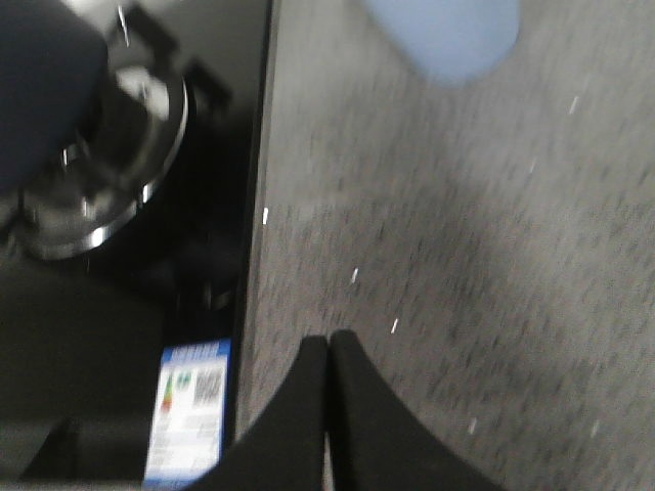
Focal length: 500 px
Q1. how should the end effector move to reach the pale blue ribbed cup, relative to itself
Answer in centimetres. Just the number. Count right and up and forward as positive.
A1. (5.9, 7.3, 14.9)

